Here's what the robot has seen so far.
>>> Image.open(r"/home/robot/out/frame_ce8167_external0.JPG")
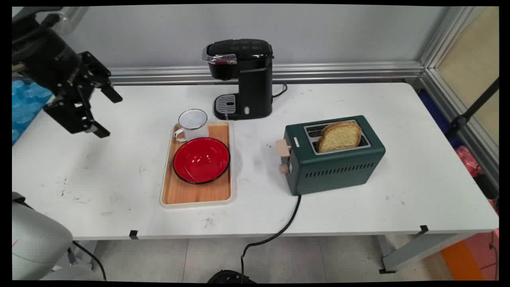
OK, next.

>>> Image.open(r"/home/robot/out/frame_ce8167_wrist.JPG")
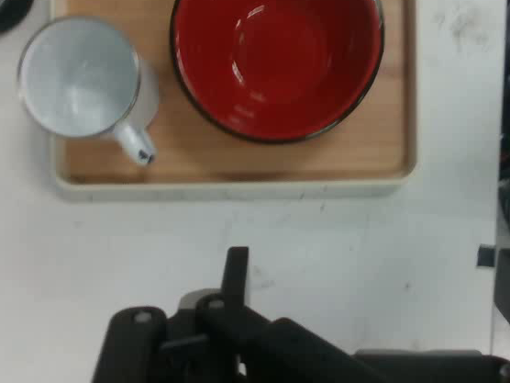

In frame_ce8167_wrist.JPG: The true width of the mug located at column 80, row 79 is 104 millimetres.
